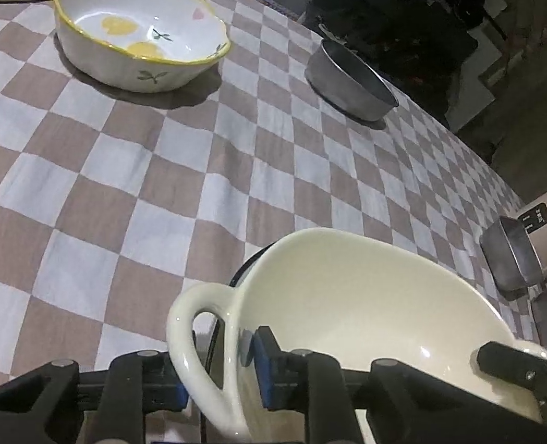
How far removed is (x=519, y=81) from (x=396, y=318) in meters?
3.045

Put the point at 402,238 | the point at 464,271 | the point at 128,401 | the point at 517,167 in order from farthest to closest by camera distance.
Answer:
the point at 517,167
the point at 464,271
the point at 402,238
the point at 128,401

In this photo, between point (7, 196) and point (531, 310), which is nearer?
point (7, 196)

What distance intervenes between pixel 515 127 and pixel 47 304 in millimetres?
3352

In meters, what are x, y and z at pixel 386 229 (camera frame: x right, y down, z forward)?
(0.108, 0.006, 0.360)

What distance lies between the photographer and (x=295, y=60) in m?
0.443

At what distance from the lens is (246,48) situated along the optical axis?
394 mm

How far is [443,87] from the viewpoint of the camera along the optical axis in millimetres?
1879

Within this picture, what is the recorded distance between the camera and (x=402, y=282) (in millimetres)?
214

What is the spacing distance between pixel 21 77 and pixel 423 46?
2079mm

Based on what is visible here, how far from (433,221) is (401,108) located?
0.705 ft

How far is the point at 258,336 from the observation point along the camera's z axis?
5.06 inches

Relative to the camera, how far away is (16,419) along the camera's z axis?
0.183 ft

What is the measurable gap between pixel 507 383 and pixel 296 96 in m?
0.328

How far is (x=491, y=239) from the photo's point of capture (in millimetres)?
474

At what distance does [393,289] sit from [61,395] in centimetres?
18.4

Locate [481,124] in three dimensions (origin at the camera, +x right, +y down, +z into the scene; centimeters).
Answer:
(164.2, -77.2, 268.4)

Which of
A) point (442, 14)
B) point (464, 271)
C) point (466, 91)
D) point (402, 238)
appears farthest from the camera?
point (466, 91)

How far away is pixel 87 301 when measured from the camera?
0.173 m

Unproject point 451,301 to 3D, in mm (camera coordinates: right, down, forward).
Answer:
(107, 45, 212)

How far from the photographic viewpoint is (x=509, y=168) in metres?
2.640

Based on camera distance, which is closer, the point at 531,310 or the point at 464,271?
the point at 464,271

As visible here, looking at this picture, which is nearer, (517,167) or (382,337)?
(382,337)
